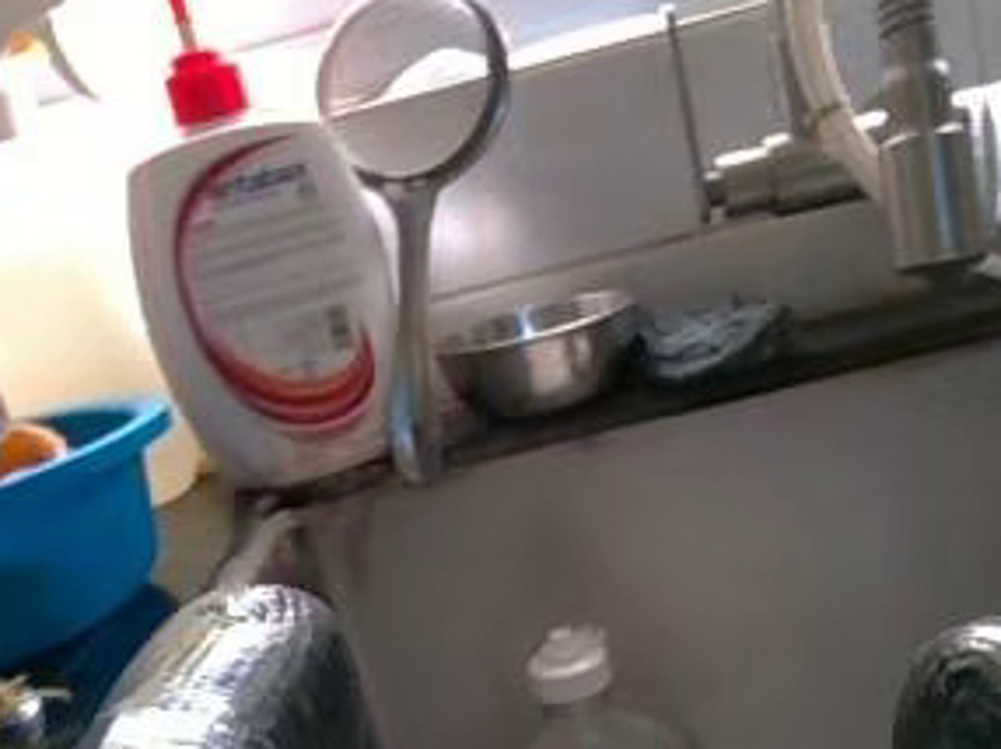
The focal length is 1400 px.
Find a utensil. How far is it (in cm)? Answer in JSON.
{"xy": [537, 358], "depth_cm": 53.1}
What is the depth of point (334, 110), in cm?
54.3
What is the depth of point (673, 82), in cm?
54.6
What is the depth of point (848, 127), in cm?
50.3
